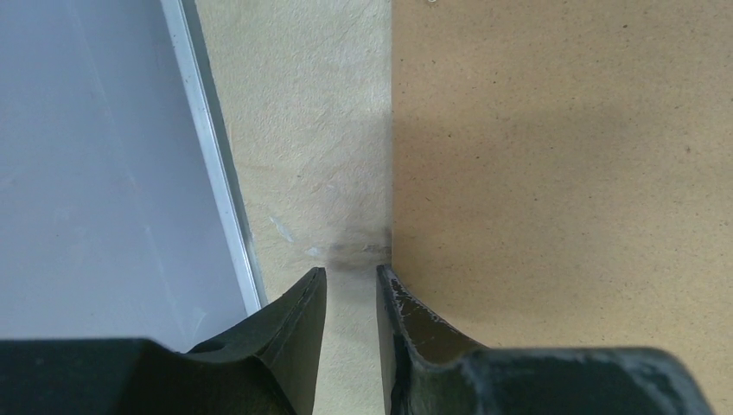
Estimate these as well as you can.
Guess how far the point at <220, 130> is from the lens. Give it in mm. 152 mm
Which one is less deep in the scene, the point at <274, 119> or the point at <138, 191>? the point at <274, 119>
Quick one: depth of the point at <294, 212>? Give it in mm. 153 mm
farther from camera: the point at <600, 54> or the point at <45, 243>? the point at <45, 243>
